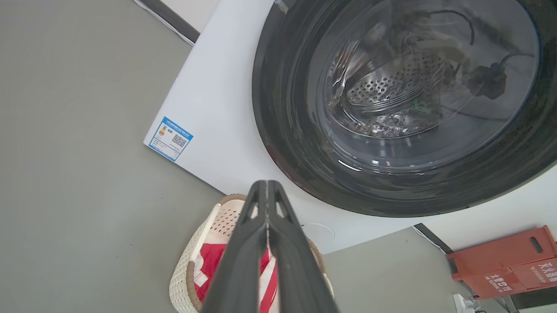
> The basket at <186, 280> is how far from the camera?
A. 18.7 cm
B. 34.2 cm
B
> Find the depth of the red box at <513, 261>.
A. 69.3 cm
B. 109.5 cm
B
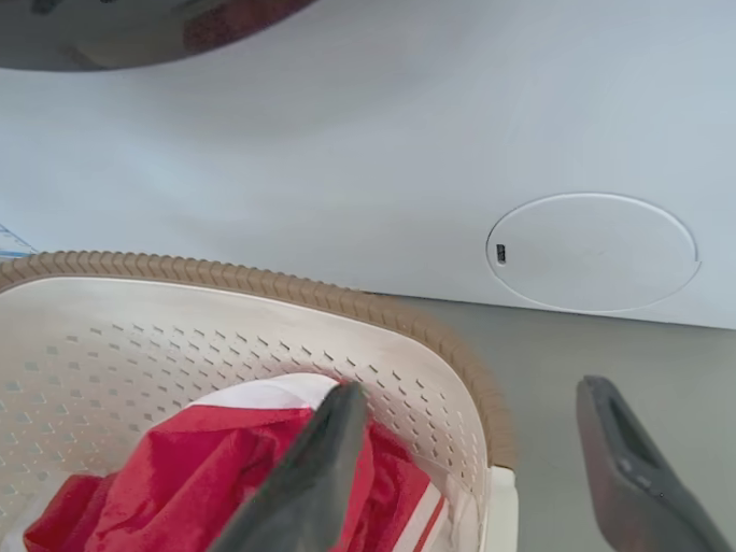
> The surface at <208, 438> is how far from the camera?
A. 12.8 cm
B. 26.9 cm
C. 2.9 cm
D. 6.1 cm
B
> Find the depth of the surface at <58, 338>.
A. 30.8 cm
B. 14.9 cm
A
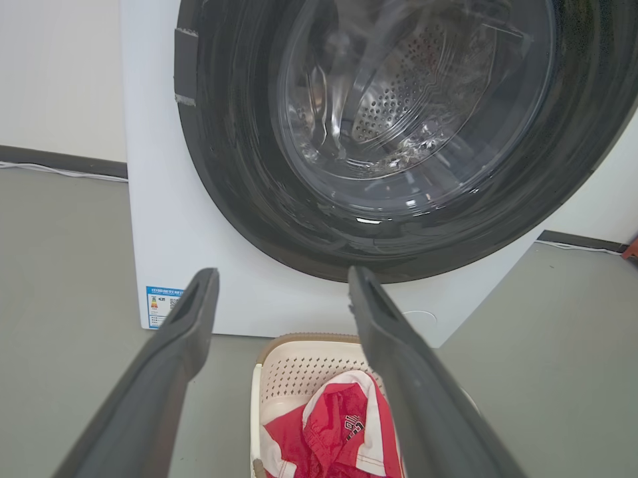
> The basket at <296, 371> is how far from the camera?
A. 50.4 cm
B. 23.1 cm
A
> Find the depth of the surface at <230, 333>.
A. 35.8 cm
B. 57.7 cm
B
